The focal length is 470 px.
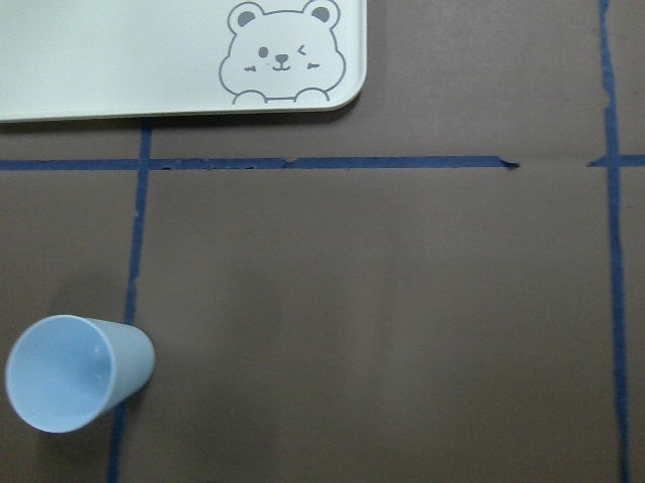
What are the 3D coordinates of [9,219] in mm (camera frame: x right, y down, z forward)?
(-283, -18, 419)

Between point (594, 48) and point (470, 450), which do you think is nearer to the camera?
point (470, 450)

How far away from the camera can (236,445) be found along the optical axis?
14.68 inches

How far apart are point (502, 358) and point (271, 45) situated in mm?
329

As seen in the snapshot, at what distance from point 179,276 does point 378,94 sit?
23.1cm

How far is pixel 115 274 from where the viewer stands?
40.2 cm

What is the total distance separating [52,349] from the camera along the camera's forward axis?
1.126ft

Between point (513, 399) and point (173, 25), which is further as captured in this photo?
point (173, 25)

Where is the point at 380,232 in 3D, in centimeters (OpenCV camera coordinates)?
(4.7, -0.6, 38.5)

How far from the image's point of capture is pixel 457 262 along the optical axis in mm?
376

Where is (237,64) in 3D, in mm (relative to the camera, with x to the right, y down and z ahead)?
(-77, -157, 416)

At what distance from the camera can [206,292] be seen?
39.2 cm

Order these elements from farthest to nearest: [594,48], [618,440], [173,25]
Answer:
[173,25]
[594,48]
[618,440]

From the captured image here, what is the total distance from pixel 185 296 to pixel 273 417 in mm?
123

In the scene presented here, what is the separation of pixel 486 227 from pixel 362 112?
14.2 centimetres

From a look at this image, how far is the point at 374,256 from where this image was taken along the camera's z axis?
38.3 centimetres

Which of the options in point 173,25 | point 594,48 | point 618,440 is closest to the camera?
point 618,440

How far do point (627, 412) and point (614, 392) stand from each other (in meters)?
0.02

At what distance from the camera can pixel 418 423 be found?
36.2 cm

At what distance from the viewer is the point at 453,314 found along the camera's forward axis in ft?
1.22

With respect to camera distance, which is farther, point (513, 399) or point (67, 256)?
point (67, 256)

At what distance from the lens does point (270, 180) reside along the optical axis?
399 millimetres

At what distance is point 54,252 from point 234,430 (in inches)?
8.70
